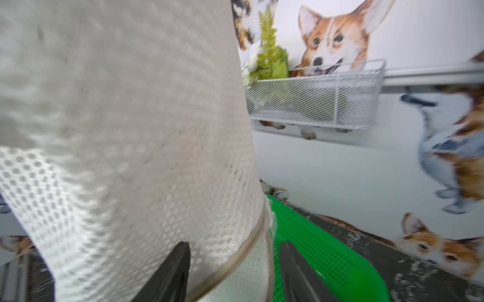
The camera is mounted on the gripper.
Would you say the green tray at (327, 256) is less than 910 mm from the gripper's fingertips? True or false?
true

